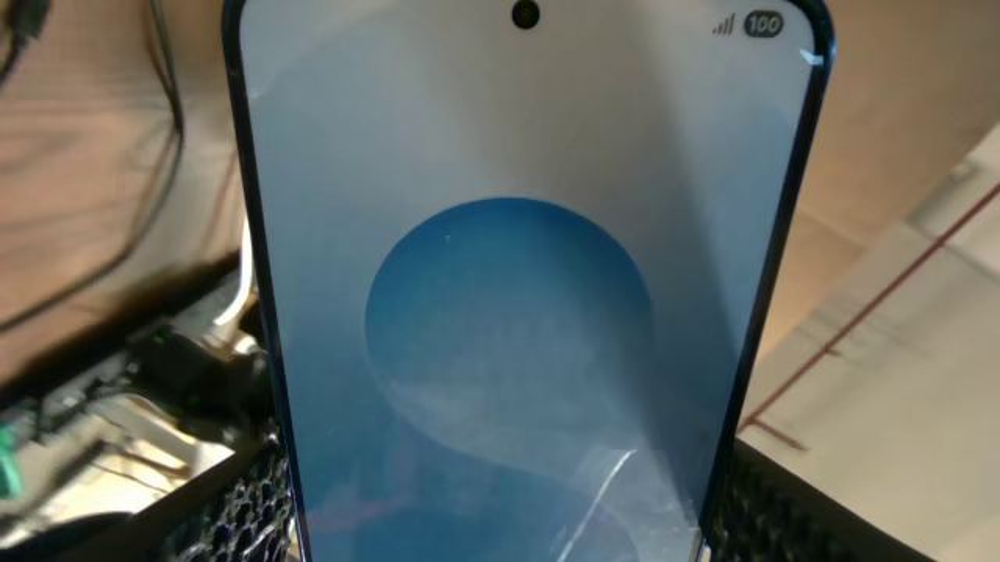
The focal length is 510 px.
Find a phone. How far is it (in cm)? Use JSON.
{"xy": [522, 158], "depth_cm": 6.5}
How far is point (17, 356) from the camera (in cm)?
37.4
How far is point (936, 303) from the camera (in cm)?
260.2
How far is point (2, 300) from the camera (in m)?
0.336
